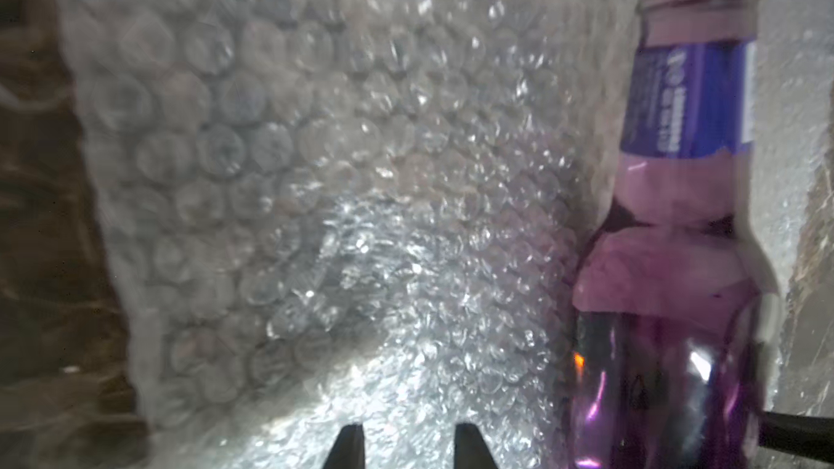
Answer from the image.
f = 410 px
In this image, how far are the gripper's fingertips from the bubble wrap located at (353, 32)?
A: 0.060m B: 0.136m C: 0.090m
C

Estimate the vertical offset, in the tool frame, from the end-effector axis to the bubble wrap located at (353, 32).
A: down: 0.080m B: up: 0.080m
B

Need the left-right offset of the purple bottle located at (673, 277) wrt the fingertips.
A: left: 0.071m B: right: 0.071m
B

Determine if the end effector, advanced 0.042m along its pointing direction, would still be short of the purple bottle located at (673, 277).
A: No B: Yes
A

